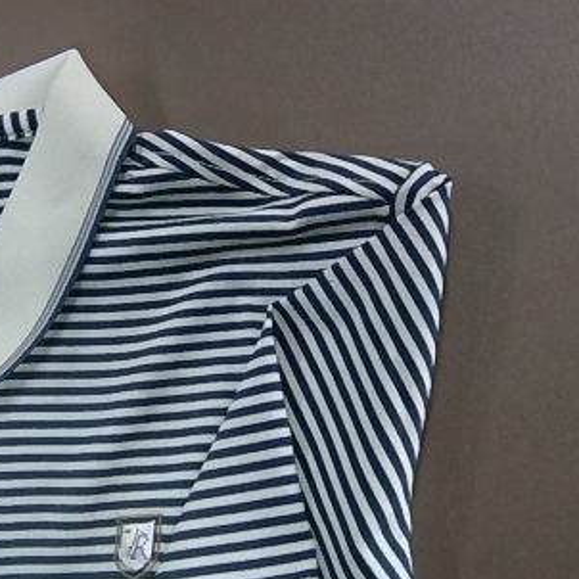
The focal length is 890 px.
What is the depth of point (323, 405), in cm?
29.4
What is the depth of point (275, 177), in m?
0.321
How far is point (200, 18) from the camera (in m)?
0.346
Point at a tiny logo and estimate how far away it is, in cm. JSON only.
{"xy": [135, 532], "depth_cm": 31.5}
